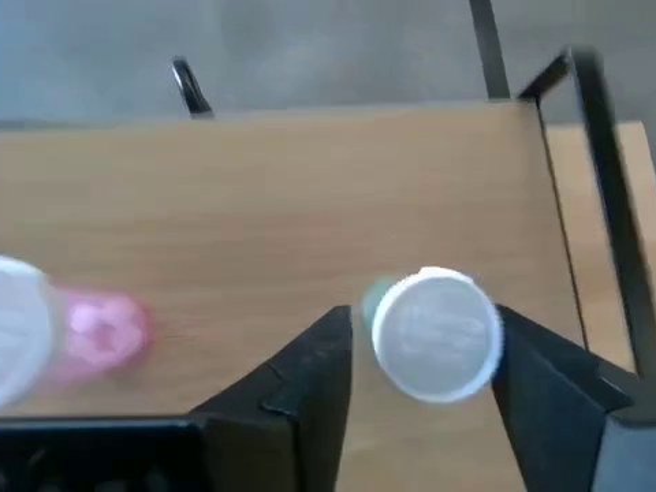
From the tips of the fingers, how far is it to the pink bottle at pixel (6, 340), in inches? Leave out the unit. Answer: 3
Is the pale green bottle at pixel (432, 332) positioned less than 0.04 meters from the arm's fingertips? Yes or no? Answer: Yes
